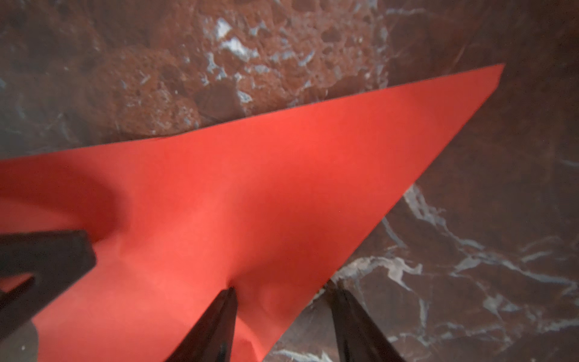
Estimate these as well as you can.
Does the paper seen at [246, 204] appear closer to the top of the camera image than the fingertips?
yes
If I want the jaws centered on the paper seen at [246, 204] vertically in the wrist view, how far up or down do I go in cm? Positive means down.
-4.2
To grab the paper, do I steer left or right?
left
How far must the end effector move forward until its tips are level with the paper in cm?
1.0
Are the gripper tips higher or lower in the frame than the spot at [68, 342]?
higher
